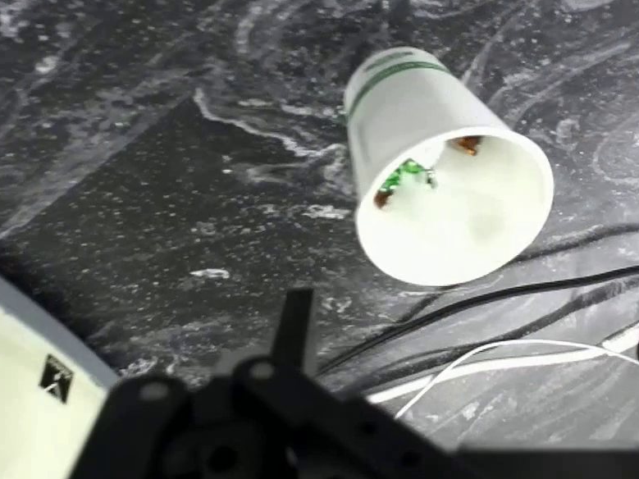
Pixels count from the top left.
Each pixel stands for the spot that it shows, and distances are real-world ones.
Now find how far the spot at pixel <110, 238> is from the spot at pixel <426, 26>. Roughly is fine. 23 cm.
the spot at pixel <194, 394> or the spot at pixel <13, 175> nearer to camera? The spot at pixel <194, 394>.
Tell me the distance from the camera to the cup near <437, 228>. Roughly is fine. 29 cm.
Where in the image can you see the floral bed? I can't spot any floral bed.
